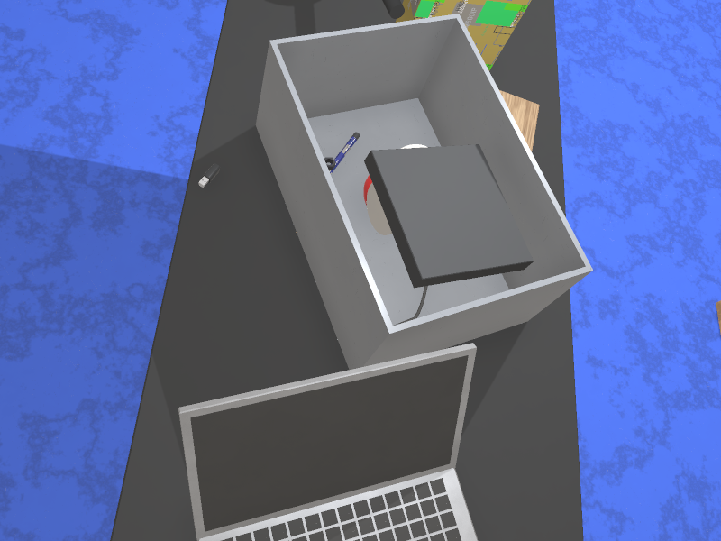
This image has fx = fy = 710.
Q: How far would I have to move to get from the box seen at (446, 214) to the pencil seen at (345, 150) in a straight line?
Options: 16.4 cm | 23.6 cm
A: 23.6 cm
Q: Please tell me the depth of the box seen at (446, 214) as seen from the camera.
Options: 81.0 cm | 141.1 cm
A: 81.0 cm
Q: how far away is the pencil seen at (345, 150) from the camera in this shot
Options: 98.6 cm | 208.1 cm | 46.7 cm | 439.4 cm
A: 98.6 cm
